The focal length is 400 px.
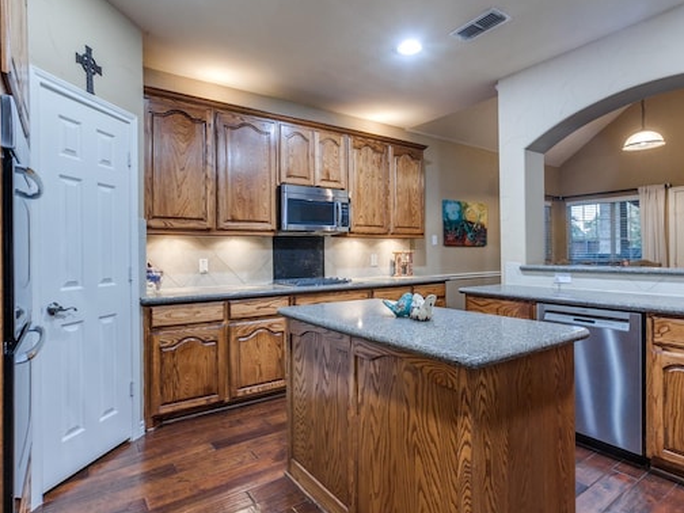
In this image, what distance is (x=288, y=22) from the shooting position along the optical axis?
8.96ft

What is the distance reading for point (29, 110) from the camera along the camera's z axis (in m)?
1.97

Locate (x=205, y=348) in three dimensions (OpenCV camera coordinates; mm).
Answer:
(-1011, 683, 3016)

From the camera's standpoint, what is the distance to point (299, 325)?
81.8 inches

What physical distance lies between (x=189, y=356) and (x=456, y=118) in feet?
13.8

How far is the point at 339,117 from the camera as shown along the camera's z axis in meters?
4.56

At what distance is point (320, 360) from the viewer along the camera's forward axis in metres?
1.90

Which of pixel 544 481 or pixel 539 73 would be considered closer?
pixel 544 481

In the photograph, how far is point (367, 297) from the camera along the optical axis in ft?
12.6

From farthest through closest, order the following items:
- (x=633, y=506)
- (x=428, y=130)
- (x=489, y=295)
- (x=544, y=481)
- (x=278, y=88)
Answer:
(x=428, y=130) → (x=278, y=88) → (x=489, y=295) → (x=633, y=506) → (x=544, y=481)

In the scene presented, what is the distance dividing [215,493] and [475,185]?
519 cm

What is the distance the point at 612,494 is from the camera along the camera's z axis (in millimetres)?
1925

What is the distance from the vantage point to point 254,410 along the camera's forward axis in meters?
3.16

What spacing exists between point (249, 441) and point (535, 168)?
314cm

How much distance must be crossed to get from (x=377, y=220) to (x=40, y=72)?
310 cm

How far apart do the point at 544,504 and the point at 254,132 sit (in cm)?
331

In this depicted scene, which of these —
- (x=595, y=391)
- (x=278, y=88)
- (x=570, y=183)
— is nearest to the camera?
(x=595, y=391)

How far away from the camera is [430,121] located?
492 centimetres

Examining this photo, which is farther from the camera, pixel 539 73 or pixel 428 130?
pixel 428 130

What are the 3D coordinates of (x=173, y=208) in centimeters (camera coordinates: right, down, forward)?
(-130, -37, 315)

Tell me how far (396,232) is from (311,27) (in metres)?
2.40

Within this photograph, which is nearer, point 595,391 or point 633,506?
point 633,506

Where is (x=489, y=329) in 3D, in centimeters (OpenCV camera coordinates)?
(58, 29, 155)
